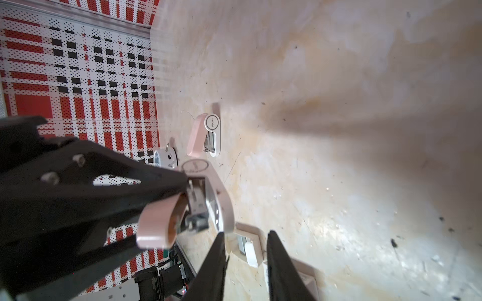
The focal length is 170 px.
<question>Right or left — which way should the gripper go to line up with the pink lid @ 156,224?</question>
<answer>Left</answer>
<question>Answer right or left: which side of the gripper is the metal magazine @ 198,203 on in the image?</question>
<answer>Left</answer>
